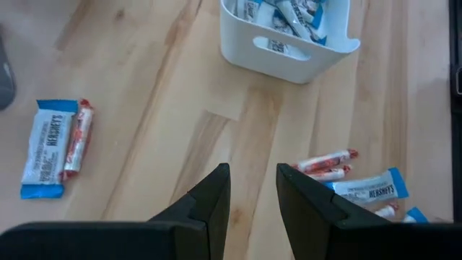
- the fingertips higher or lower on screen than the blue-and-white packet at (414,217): higher
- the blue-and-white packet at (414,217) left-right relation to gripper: right
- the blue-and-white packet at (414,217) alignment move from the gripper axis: right 19cm, down 12cm
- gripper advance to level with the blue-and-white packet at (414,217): 11cm
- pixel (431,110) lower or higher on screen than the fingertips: higher
